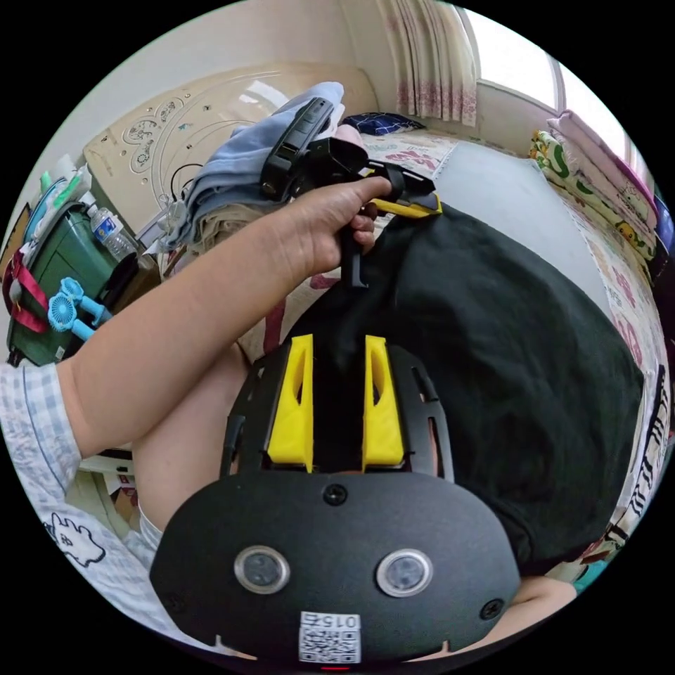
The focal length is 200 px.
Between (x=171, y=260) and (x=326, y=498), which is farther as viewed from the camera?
(x=171, y=260)

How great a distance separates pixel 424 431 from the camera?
2.55 inches

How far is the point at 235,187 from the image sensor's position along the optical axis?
20.1 cm

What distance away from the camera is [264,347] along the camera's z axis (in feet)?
0.888

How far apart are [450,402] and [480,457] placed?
69 millimetres

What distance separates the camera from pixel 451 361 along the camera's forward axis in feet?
0.644

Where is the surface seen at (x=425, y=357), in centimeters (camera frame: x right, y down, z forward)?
(9.9, 1.6, 20.5)

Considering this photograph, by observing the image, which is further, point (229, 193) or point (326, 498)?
point (229, 193)

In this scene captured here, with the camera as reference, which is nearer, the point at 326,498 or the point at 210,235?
the point at 326,498

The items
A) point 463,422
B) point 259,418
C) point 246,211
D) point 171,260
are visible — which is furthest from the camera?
point 171,260

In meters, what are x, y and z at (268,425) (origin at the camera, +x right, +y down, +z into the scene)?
(-0.025, 0.031, 0.068)

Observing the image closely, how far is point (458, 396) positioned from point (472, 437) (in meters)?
0.046

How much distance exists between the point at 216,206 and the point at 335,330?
252mm

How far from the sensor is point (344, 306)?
0.786ft

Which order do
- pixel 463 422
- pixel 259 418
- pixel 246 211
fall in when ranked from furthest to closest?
pixel 246 211, pixel 463 422, pixel 259 418

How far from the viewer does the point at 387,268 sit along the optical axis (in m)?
0.253

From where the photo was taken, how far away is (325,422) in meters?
0.196

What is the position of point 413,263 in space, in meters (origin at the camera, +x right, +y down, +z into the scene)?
(0.102, -0.104, 0.236)

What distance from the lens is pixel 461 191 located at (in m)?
0.358

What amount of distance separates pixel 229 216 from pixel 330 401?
307mm

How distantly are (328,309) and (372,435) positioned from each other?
194mm

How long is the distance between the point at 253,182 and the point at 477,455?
1.344 feet

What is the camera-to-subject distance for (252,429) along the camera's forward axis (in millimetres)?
67
